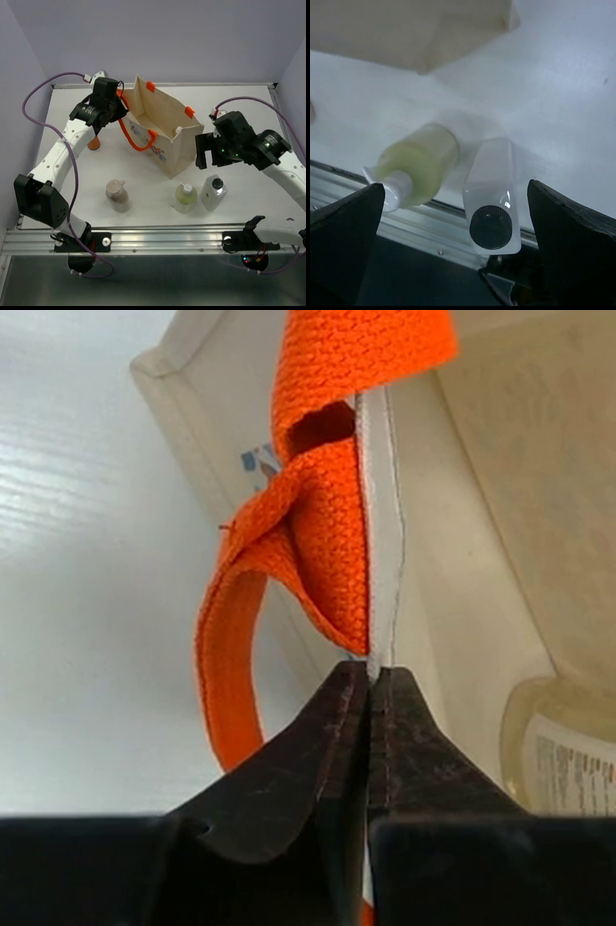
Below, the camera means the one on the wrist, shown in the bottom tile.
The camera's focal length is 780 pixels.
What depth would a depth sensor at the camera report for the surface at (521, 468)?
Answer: Close to 31.5 centimeters.
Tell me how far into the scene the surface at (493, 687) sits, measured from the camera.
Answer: The camera is 38.1 centimeters from the surface at (493, 687).
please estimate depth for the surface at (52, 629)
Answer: Looks like 35.6 centimeters.
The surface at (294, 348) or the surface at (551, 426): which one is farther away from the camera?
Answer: My answer is the surface at (551, 426).
